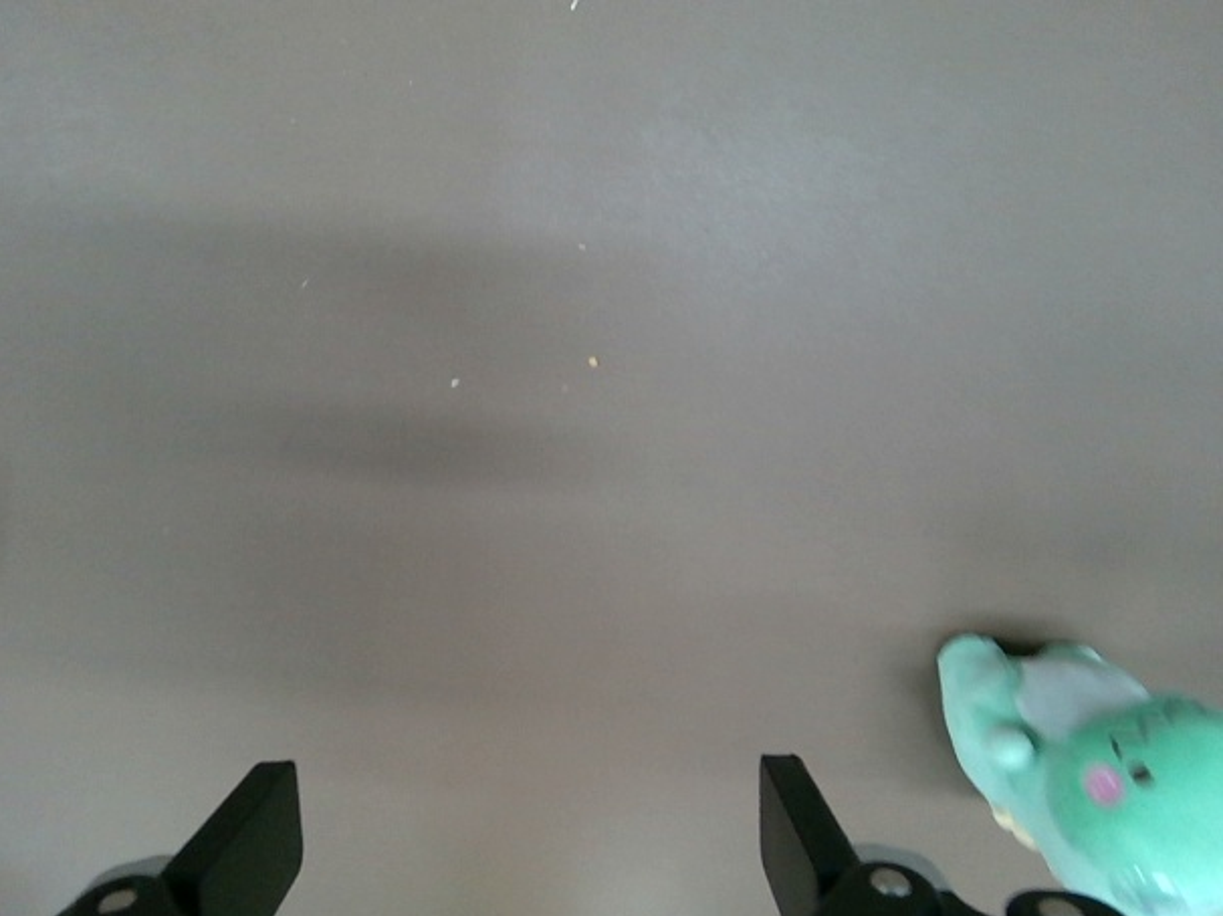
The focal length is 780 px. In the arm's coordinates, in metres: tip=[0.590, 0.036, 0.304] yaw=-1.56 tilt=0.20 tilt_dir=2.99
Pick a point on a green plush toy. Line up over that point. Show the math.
Green plush toy: pixel (1100, 783)
Going straight down, the gripper lands at: (574, 427)
Offset right in the picture: about 0.252 m
Offset up in the picture: about -0.140 m
Picture right, in the arm's axes = (cos(yaw), sin(yaw)) = (cos(-1.56), sin(-1.56)) = (0.011, -1.000)
Picture up, in the arm's axes = (-sin(yaw), cos(yaw)) = (1.000, 0.011)
Move = offset right * picture right + offset up * picture up = 0.252 * (0.011, -1.000) + (-0.140) * (1.000, 0.011) = (-0.137, -0.254) m
Goal = tip + move = (0.590, 0.036) + (-0.137, -0.254) = (0.453, -0.218) m
Length of the move = sqrt((-0.137)^2 + (-0.254)^2) = 0.289 m
Lined up already (within 0.02 m)? 0.289 >= 0.02, so no
